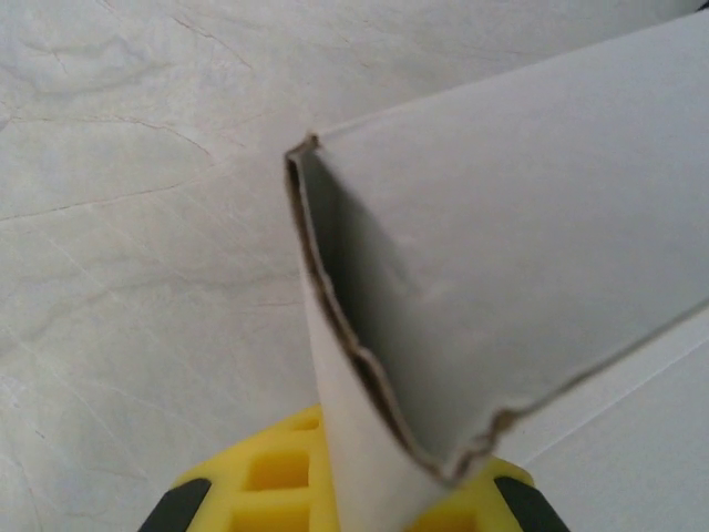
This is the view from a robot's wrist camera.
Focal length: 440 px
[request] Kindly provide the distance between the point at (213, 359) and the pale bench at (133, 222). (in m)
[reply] Approx. 0.075 m.
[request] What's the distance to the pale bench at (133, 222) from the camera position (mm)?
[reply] Approx. 201 mm.
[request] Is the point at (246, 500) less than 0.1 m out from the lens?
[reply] Yes.
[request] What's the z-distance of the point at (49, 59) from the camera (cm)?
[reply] Approx. 21.7 cm.
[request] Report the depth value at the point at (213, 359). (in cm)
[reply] Approx. 19.1 cm.
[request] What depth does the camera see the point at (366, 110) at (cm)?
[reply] Approx. 23.0 cm.
